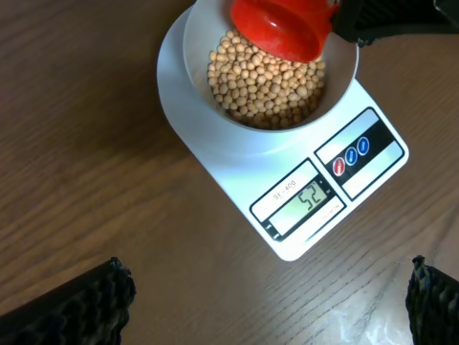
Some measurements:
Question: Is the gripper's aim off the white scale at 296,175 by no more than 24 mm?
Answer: No

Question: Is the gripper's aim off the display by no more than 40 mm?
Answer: No

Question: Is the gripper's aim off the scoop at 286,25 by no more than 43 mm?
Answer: No

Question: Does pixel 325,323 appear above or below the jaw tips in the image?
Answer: Below

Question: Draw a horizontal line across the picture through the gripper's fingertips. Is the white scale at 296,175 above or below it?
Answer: Above

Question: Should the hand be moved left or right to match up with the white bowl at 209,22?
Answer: Left

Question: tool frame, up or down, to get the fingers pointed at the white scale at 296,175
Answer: Down

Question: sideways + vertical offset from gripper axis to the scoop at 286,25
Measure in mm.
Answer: Right: 9 mm, up: 70 mm

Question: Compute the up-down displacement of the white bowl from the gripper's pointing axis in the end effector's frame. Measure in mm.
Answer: Up: 72 mm

